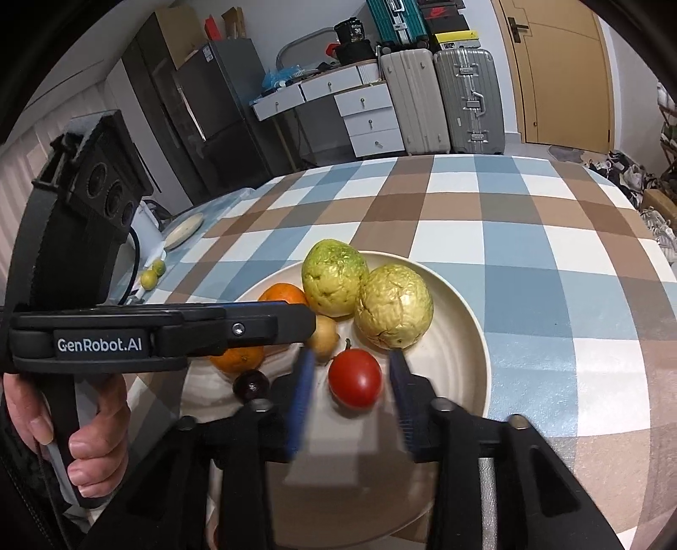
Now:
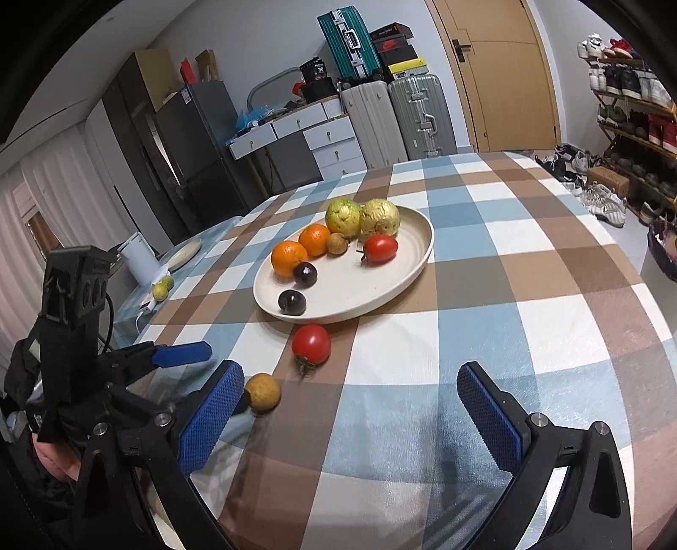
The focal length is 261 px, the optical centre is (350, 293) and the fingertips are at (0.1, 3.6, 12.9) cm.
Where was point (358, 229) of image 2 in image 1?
[353, 308]
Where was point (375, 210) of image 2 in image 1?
[383, 304]
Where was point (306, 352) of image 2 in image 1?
out of view
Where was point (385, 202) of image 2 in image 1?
[406, 290]
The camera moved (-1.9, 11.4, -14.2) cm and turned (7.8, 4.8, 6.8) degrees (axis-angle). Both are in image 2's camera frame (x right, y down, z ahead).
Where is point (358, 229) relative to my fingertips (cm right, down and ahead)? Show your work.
Match in image 1: (353, 308)
Lens distortion: small
Corrected for the turn = (353, 308) rotated by (-7.8, -4.8, -6.8) degrees = (335, 345)
Disparity in y = 345 - 229 = 116 px
Pixels from centre = 345 - 293 = 52 px
Depth = (focal length × move down - pixels from centre × move ahead) / disparity = (261 × 11.4 - 52 × (-14.2)) / 116 = (2975.4 - (-738.4)) / 116 = 3713.8 / 116 = 32.0 cm
Right of the camera ≈ 1.0 cm
Down from the camera ≈ -8.1 cm
Offset = (right, down, depth) - fingertips = (1.0, -8.1, 32.0) - (0.1, 3.6, 12.9) = (0.9, -11.7, 19.1) cm
Between the fingers? no
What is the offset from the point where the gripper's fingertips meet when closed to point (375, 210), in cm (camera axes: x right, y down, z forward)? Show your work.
Match in image 1: (383, 304)
Lens distortion: small
Corrected for the turn = (383, 304) rotated by (-7.8, -4.8, -6.8) degrees = (364, 337)
Disparity in y = 337 - 210 = 127 px
Pixels from centre = 337 - 293 = 44 px
Depth = (focal length × move down - pixels from centre × move ahead) / disparity = (261 × 11.4 - 44 × (-14.2)) / 127 = (2975.4 - (-624.8)) / 127 = 3600.2 / 127 = 28.3 cm
Right of the camera ≈ 2.8 cm
Down from the camera ≈ -9.4 cm
Offset = (right, down, depth) - fingertips = (2.8, -9.4, 28.3) - (0.1, 3.6, 12.9) = (2.7, -13.0, 15.4) cm
Between the fingers? no
